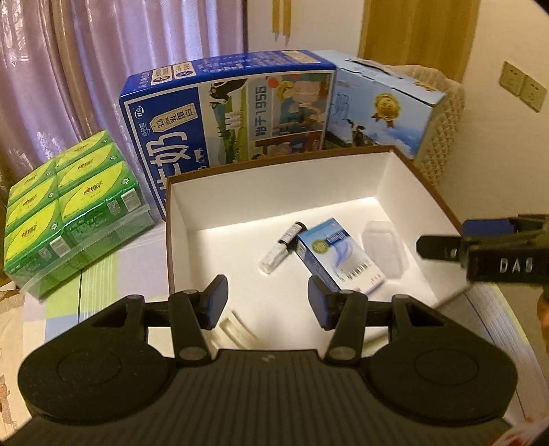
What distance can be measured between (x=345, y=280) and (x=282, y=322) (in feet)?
0.312

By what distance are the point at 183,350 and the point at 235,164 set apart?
0.277 metres

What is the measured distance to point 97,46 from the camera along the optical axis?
0.741 m

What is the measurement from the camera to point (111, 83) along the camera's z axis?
917 mm

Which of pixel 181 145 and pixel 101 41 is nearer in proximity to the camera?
pixel 181 145

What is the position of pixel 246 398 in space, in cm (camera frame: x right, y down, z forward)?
(-0.5, 3.9, 4.5)

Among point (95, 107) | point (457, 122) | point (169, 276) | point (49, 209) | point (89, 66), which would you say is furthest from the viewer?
point (95, 107)

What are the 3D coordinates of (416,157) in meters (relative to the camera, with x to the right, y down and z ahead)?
(0.253, -0.104, 0.377)

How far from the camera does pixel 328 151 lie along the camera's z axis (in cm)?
34.2

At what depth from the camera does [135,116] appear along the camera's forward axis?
25.5cm

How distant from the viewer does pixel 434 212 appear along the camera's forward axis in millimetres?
304

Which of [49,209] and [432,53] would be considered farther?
[432,53]

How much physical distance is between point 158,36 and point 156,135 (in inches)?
38.27

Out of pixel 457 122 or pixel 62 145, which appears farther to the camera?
pixel 62 145

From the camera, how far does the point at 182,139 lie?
0.305 m

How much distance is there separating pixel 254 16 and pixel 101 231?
1.041 m

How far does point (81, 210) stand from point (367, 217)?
45.2cm

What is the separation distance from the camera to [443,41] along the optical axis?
0.461 meters

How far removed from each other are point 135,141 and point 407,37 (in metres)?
0.627

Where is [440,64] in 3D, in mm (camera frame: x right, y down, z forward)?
(507, -453, 521)

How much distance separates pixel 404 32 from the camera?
42.3cm

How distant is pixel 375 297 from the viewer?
12.68 inches

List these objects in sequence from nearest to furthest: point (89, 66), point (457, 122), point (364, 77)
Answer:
point (364, 77), point (457, 122), point (89, 66)
